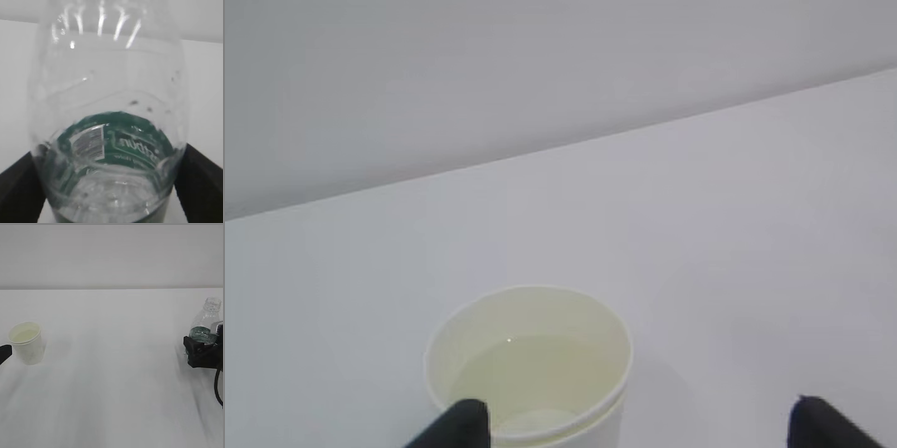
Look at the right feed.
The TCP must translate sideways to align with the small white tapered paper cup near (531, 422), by 47 millimetres to the left.
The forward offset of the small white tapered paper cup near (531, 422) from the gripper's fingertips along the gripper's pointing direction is 141 millimetres.
